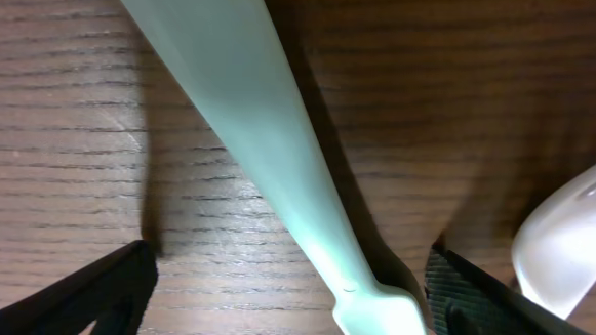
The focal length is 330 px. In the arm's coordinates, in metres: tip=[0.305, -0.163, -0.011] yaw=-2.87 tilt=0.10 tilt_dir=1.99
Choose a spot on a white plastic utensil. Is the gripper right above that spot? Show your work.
White plastic utensil: pixel (196, 7)
Going straight down, the gripper lands at: (287, 260)
Error right in the image ≈ -0.016 m
Error up in the image ≈ 0.071 m
Image right, in the arm's axes = (cos(yaw), sin(yaw)) = (cos(-2.87), sin(-2.87)) = (-0.963, -0.268)
Image up, in the arm's axes = (-sin(yaw), cos(yaw)) = (0.268, -0.963)
Move = error right * image right + error up * image up = -0.016 * (-0.963, -0.268) + 0.071 * (0.268, -0.963) = (0.034, -0.064) m
Target = tip + move = (0.305, -0.163) + (0.034, -0.064) = (0.339, -0.227) m
Distance to move = sqrt(0.034^2 + (-0.064)^2) = 0.072 m
Lined up (within 0.02 m)? 0.072 >= 0.02, so no
